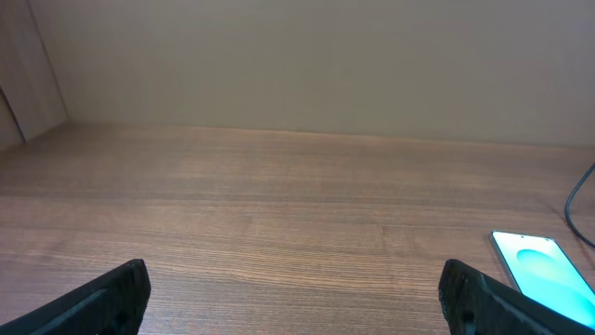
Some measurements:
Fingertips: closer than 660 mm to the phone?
Yes
